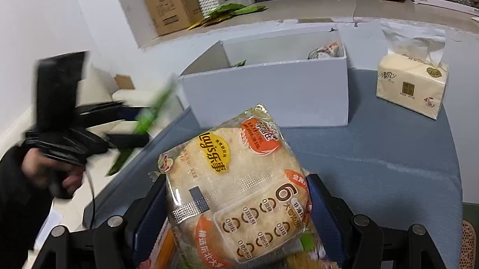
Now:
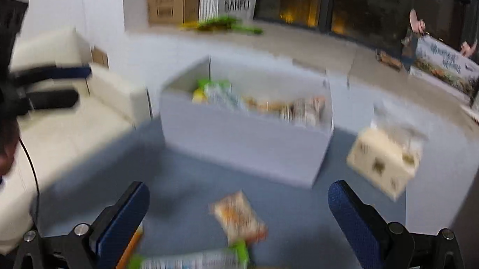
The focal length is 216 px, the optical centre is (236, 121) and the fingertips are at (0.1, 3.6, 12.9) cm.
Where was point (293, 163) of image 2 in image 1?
[323, 105]
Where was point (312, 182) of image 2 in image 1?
[347, 119]
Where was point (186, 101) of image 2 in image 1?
[205, 74]
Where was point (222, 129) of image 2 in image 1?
[246, 90]
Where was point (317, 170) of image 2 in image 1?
[346, 104]
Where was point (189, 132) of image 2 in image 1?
[218, 105]
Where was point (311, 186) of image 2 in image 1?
[347, 123]
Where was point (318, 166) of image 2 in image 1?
[348, 101]
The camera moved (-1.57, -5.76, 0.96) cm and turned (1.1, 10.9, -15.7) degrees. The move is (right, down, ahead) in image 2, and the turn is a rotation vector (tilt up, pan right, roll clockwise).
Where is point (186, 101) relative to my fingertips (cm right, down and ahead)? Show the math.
Same point in image 1: (205, 74)
Lens distortion: small
With the camera's turn undone = (205, 74) rotated by (-1.1, -10.9, 15.7) degrees = (176, 64)
Disparity in y = 64 - 101 = -37 px
Pixels from centre = 64 - 121 = -57 px
Depth = (focal length * move down - pixels from centre * move ahead) / disparity = (216 * (-5.76) - (-57) * 0.96) / (-37) = (-1244.16 - (-54.72)) / (-37) = -1189.44 / (-37) = 32.1 cm
Right of the camera = (x - centre x) * depth / focal length = (186 - 236) * 32.1 / 216 = -7.4 cm
Down from the camera = (y - centre y) * depth / focal length = (101 - 121) * 32.1 / 216 = -3.0 cm
Offset = (right, down, depth) - fingertips = (-7.4, -3.0, 32.1) - (0.1, 3.6, 12.9) = (-7.5, -6.6, 19.2) cm
Between the fingers? no
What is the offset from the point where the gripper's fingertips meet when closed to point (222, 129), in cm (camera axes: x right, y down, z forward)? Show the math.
Same point in image 1: (246, 90)
Lens distortion: small
With the camera's turn undone = (246, 90) rotated by (-1.1, -10.9, 15.7) degrees = (213, 92)
Disparity in y = 92 - 129 = -37 px
Pixels from centre = 92 - 121 = -29 px
Depth = (focal length * move down - pixels from centre * move ahead) / disparity = (216 * (-5.76) - (-29) * 0.96) / (-37) = (-1244.16 - (-27.84)) / (-37) = -1216.32 / (-37) = 32.9 cm
Right of the camera = (x - centre x) * depth / focal length = (222 - 236) * 32.9 / 216 = -2.1 cm
Down from the camera = (y - centre y) * depth / focal length = (129 - 121) * 32.9 / 216 = 1.2 cm
Offset = (right, down, depth) - fingertips = (-2.1, 1.2, 32.9) - (0.1, 3.6, 12.9) = (-2.2, -2.4, 20.0) cm
Between the fingers? no
